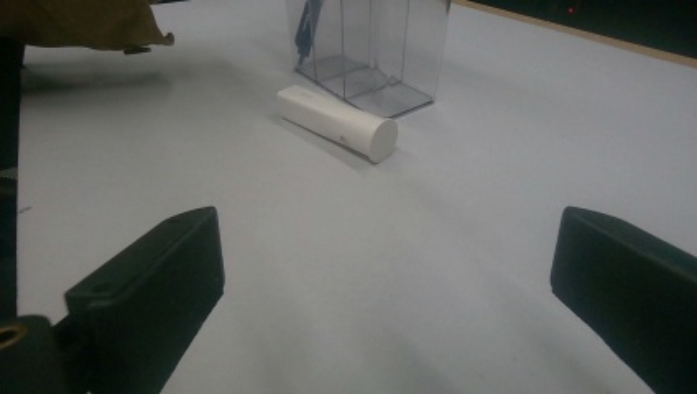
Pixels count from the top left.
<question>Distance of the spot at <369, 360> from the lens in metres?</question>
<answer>The camera depth at the spot at <369, 360> is 0.124 metres.</answer>
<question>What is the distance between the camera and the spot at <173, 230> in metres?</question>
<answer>Looking through the camera, the spot at <173, 230> is about 0.069 metres away.</answer>
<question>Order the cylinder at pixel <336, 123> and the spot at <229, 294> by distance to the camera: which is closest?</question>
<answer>Between the cylinder at pixel <336, 123> and the spot at <229, 294>, the one closer to the camera is the spot at <229, 294>.</answer>
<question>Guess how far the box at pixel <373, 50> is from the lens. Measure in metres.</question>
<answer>The estimated depth of the box at pixel <373, 50> from the camera is 0.228 metres.</answer>
